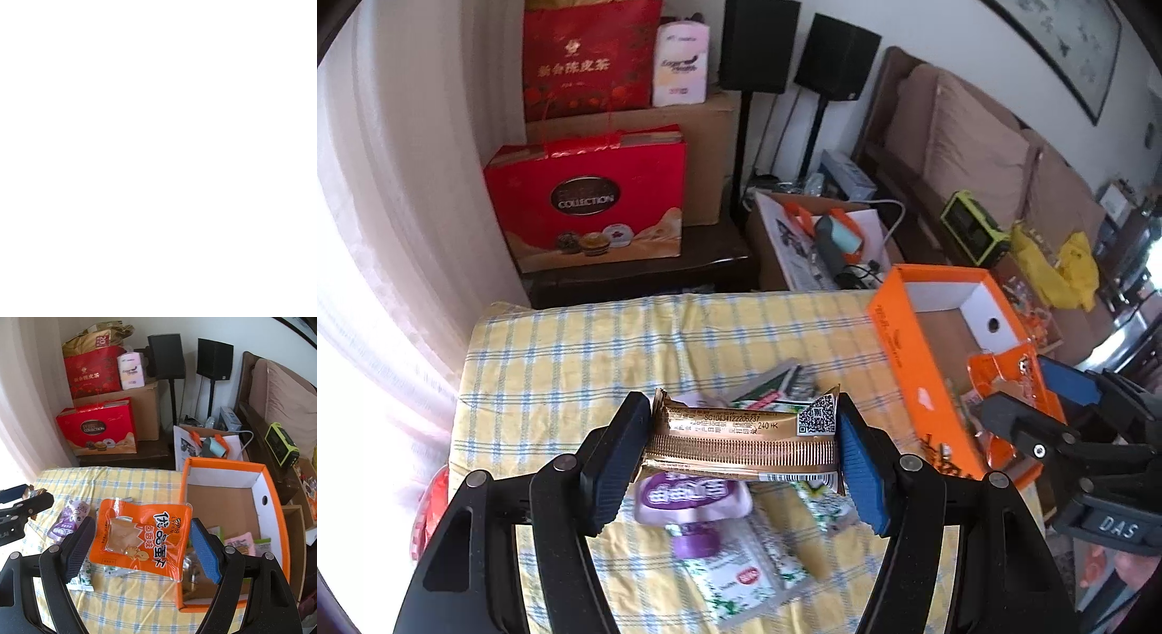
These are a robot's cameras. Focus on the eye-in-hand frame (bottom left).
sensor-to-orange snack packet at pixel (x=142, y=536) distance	10 cm.
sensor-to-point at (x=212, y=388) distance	71 cm.
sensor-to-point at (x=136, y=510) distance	11 cm.
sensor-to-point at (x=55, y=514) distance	27 cm.
